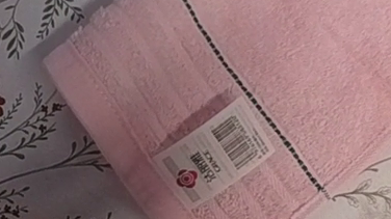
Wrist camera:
**Question:** camera to the pink towel located at (325,30) distance pls
A. 17 centimetres B. 9 centimetres
**Answer:** A

**Question:** camera to the white label located at (213,156) distance pls
A. 4 centimetres B. 16 centimetres C. 2 centimetres D. 8 centimetres
**Answer:** B

**Question:** Judging from the image, how far is the pink towel located at (325,30) from the white label located at (213,156)?
A. 9 centimetres B. 5 centimetres
**Answer:** A

